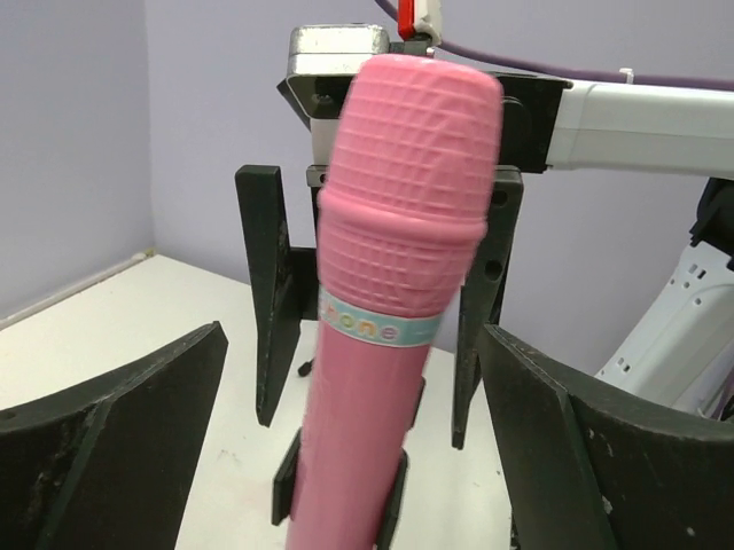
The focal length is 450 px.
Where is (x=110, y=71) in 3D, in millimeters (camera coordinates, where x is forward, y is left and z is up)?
(694, 405, 327)

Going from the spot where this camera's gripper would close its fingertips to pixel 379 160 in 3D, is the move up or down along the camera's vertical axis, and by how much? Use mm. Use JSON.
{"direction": "up", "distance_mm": 48}

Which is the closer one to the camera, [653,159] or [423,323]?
[423,323]

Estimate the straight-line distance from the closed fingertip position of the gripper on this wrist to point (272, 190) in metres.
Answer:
0.096

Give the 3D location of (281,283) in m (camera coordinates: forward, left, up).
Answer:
(0.224, 0.044, -0.002)

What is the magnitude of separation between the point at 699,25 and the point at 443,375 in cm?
56.2

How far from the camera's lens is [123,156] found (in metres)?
0.768

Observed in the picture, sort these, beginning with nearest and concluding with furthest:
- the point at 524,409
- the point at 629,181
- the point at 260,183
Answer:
the point at 524,409
the point at 260,183
the point at 629,181

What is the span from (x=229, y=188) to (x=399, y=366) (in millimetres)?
762

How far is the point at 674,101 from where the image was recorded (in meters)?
0.278

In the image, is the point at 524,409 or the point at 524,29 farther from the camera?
the point at 524,29

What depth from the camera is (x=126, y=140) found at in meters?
0.766

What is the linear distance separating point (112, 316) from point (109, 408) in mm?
690

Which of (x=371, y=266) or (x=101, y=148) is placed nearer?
(x=371, y=266)

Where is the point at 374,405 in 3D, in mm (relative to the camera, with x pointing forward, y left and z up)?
(129, -1, -36)

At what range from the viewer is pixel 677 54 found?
553 mm

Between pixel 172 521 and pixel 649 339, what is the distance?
1.366ft

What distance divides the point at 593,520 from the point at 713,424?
2.5cm

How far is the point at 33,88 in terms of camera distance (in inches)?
23.20

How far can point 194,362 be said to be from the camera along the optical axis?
0.125 meters

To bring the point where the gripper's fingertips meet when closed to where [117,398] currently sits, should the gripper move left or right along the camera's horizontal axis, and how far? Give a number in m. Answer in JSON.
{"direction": "left", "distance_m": 0.043}

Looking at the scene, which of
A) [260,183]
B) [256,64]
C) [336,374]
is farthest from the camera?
[256,64]

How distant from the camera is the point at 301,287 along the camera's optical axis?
0.844 feet

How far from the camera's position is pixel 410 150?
0.347ft

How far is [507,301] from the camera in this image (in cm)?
75.6

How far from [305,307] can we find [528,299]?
1.853 ft

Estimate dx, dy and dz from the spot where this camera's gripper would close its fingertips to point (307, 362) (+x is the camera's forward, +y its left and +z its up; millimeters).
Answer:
(505, 84, -101)
